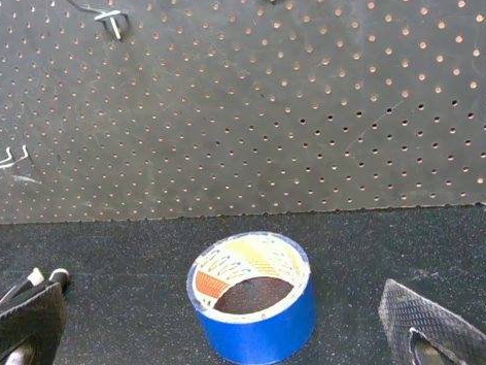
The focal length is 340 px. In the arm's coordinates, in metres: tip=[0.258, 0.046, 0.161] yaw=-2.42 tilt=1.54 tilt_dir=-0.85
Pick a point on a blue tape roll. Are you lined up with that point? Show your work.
Blue tape roll: pixel (251, 294)
Spot straight below the gripper: below the image
Gap right in the image ≈ -0.012 m
Gap up in the image ≈ 0.135 m
Image right, in the arm's axes = (cos(yaw), sin(yaw)) = (cos(-2.42), sin(-2.42)) = (-0.751, -0.661)
Image up, in the arm's axes = (-sin(yaw), cos(yaw)) = (0.661, -0.751)
Move = gap right · image right + gap up · image up = -0.012 · (-0.751, -0.661) + 0.135 · (0.661, -0.751) = (0.098, -0.093) m
Target = tip + move = (0.258, 0.046) + (0.098, -0.093) = (0.356, -0.047) m
Distance to move = √(0.098² + (-0.093)²) = 0.135 m
Lined up (within 0.02 m)? 0.135 ≥ 0.02, so no
